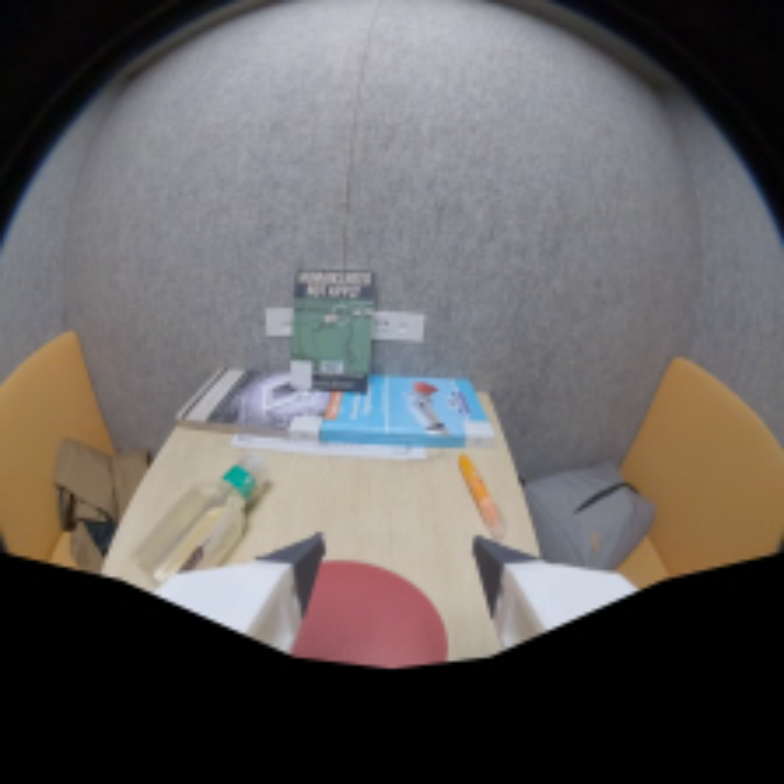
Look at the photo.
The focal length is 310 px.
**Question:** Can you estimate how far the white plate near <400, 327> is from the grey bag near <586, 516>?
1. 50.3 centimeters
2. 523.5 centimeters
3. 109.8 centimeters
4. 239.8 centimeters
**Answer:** 1

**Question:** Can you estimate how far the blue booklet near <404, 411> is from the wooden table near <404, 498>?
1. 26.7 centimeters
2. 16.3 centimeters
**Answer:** 2

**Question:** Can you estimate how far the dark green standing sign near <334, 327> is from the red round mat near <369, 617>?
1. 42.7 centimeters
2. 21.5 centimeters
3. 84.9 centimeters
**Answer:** 1

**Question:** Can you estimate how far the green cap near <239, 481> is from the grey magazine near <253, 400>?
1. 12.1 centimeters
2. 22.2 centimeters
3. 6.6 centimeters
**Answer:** 2

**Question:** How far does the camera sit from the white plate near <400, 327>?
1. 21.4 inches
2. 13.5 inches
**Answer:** 1

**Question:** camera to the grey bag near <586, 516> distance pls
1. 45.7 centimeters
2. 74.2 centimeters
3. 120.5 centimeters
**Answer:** 1

